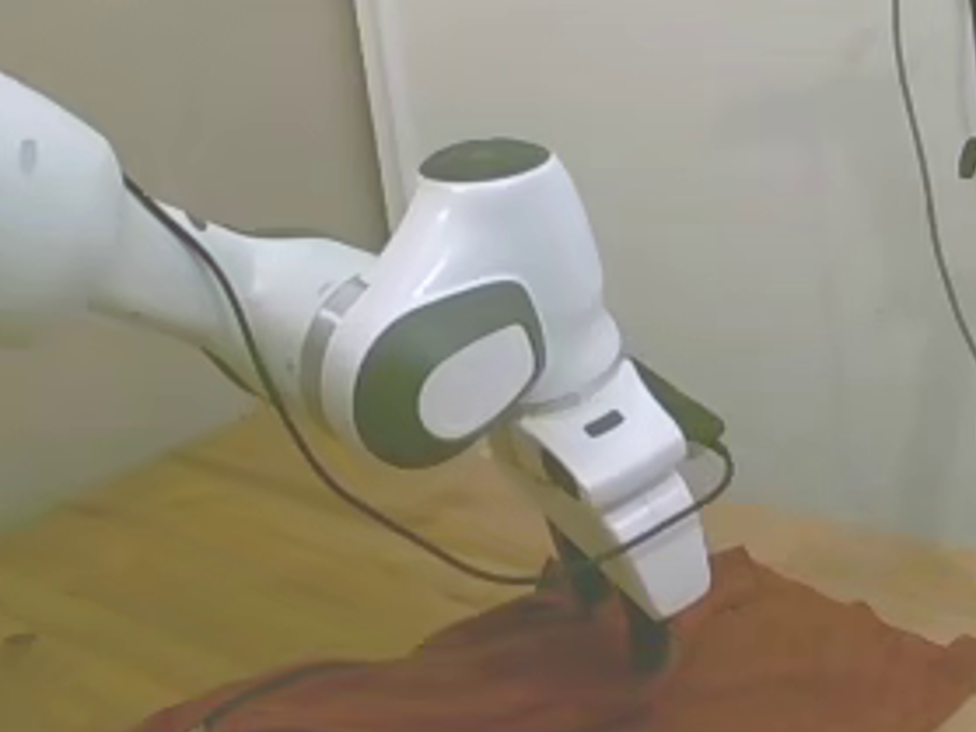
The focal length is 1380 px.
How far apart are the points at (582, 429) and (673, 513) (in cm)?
6.4
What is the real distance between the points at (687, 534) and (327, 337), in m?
0.22
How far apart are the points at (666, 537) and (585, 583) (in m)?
0.17
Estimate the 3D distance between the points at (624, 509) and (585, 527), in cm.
6.9
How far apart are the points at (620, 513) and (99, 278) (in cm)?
30.5
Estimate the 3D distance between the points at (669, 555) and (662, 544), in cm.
0.8
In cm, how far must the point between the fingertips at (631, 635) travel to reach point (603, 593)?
3.3
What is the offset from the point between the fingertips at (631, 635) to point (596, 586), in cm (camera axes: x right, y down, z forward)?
-2.1, -2.7, 1.4
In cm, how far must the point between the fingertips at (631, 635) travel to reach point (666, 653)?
4.1
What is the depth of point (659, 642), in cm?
81.7
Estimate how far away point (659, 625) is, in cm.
80.9
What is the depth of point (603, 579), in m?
0.88
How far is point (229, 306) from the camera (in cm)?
71.7
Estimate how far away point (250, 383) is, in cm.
73.4
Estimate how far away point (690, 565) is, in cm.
72.6
